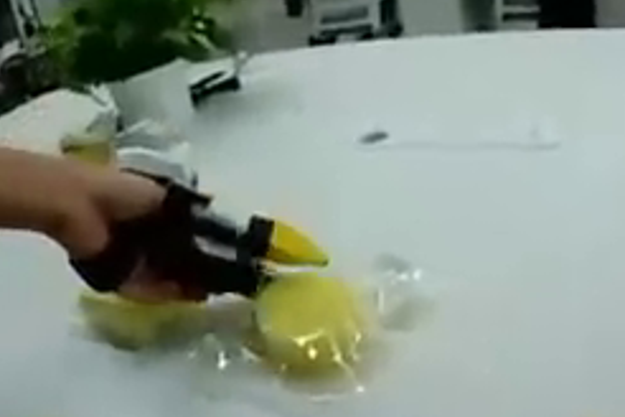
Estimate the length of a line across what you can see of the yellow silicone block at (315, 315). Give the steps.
Physical span ≈ 7.1 cm
Edges: (315, 275), (315, 375)
Apparent span = 375 - 275 = 100 px
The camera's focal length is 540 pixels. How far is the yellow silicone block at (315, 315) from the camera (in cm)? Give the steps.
Distance = focal length · physical span / apparent span = 540 · 7.1 / 100 = 38.3 cm
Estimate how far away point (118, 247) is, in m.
0.366
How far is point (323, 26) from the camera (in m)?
3.603
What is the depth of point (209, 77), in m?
1.152
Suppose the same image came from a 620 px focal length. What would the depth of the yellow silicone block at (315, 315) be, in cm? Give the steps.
Distance = focal length · physical span / apparent span = 620 · 7.1 / 100 = 44.0 cm
